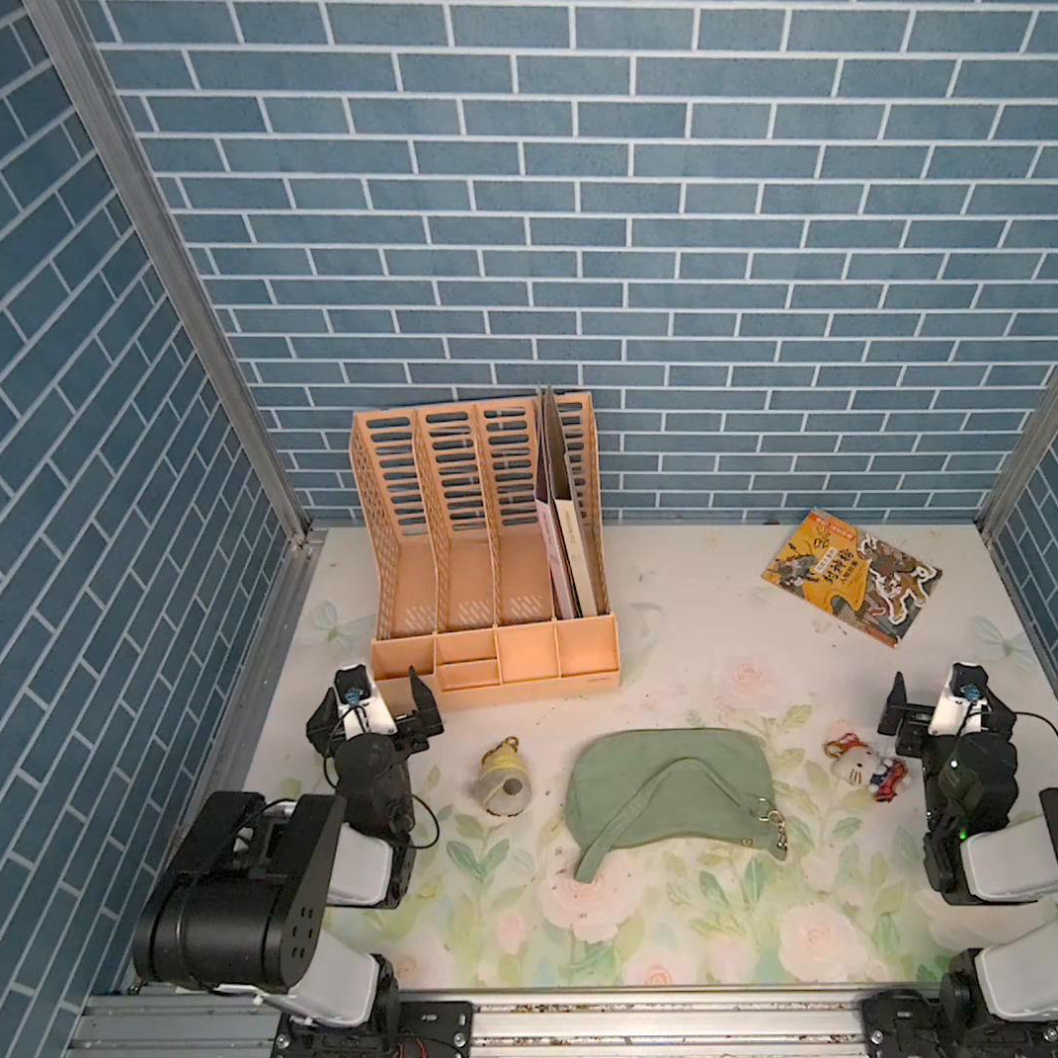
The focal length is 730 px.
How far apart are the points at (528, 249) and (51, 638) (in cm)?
68.0
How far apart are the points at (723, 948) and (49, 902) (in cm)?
69.7
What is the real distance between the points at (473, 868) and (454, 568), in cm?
48.3
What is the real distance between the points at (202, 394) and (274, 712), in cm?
44.8
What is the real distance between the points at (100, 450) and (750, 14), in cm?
81.6
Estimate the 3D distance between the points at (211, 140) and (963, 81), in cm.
82.6
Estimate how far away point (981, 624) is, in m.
1.112
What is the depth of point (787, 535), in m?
1.226
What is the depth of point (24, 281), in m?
0.692
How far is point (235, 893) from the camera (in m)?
0.463
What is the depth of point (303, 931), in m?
0.473
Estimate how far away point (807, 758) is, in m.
0.961
